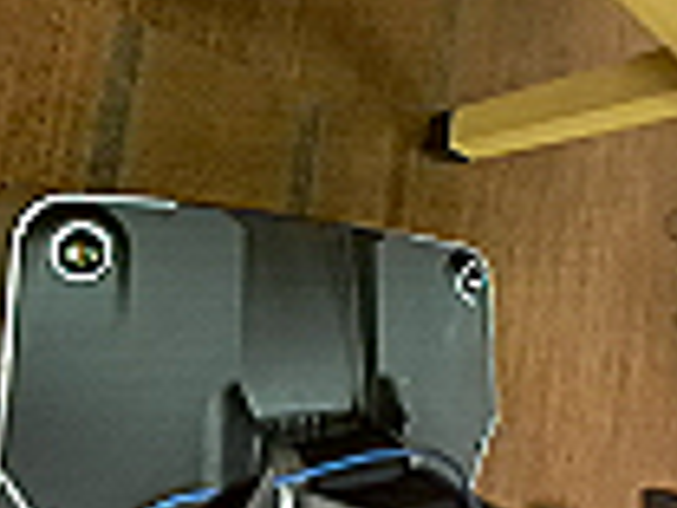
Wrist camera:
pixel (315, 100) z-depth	106.9 cm
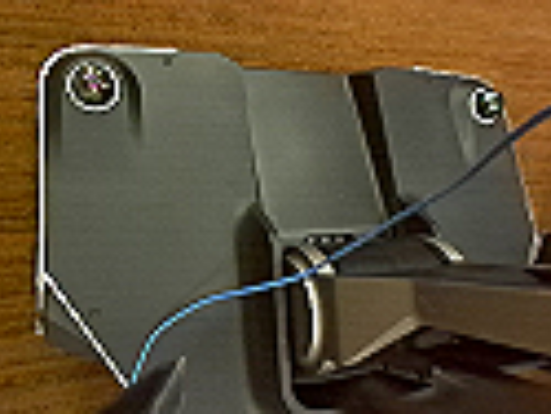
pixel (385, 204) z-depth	55.3 cm
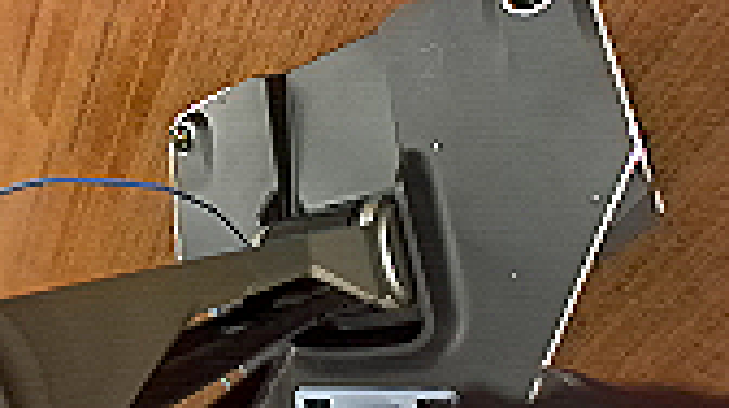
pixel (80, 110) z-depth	106.9 cm
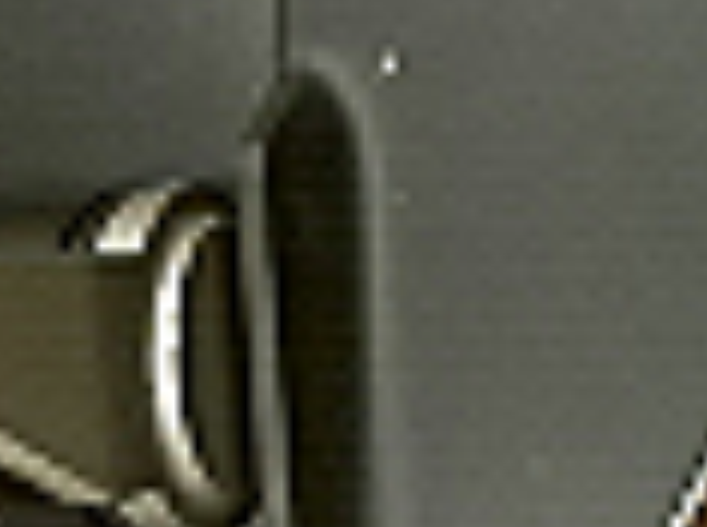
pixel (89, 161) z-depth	50.3 cm
